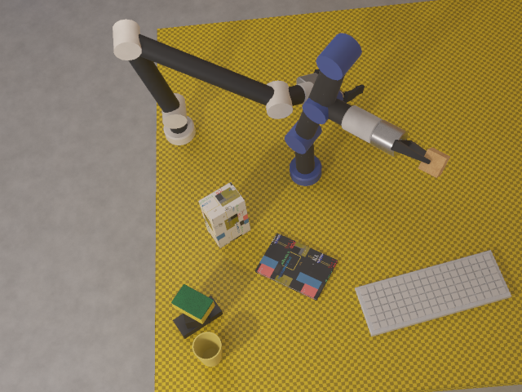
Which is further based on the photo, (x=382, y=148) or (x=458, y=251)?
(x=458, y=251)

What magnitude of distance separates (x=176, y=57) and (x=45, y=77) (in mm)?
1552

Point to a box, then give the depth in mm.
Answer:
(225, 215), 2025 mm

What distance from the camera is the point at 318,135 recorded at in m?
2.069

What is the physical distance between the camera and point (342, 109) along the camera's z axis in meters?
1.850

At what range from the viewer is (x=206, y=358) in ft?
6.547

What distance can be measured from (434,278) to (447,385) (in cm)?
26.4

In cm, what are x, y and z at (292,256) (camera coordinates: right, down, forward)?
(8.1, 15.4, 210.6)

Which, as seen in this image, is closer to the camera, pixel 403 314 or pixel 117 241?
pixel 403 314

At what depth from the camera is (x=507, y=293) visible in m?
2.002

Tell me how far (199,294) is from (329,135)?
0.613 meters

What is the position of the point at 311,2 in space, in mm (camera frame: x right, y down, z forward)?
(211, -816, 3451)

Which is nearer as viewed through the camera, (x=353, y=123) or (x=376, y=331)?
(x=353, y=123)

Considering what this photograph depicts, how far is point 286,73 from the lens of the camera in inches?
94.87

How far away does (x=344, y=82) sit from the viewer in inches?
93.60

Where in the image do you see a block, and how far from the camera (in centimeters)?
[435,162], 175.3 centimeters

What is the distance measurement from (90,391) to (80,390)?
33 mm

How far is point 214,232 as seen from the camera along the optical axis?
6.834 ft

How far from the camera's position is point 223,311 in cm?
205.6
